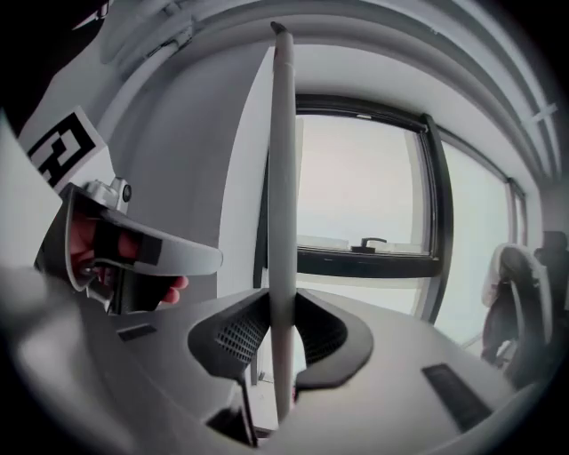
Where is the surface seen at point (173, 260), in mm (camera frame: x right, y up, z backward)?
(-82, -26, -81)

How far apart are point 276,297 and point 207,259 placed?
0.071 metres

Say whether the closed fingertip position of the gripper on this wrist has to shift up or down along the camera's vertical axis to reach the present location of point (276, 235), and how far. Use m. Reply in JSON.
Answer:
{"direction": "up", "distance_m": 0.047}

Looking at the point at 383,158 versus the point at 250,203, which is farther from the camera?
the point at 383,158

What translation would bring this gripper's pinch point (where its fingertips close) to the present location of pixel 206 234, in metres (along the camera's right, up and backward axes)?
(-0.177, 0.034, -0.185)

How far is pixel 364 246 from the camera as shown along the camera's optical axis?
558 mm

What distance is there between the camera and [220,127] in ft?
1.000

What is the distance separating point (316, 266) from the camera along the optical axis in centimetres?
53.8

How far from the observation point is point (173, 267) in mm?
82

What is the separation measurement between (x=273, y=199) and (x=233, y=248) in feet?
0.975

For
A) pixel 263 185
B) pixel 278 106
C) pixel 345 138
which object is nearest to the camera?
pixel 278 106

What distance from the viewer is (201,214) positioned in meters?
0.297

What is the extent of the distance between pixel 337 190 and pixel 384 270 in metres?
0.424

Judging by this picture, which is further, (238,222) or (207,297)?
(238,222)

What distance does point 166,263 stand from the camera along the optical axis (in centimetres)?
7.7

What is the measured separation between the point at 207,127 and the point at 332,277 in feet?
2.433

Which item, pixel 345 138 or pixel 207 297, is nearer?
pixel 207 297

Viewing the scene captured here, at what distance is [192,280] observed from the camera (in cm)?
29.3

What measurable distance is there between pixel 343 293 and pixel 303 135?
832 millimetres

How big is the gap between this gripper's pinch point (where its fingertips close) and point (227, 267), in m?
0.262

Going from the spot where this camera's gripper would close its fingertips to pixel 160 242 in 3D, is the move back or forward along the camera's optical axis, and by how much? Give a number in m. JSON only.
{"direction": "back", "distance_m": 0.036}

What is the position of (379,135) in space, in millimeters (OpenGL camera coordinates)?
(528, 507, -578)

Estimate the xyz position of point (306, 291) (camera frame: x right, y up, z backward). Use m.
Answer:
(0.016, -0.050, -0.095)

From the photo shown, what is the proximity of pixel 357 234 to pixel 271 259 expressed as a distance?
1.994 feet

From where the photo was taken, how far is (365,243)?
55.8 cm

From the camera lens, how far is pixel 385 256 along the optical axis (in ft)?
1.639

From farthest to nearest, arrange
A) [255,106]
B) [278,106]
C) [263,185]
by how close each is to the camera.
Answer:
1. [263,185]
2. [255,106]
3. [278,106]
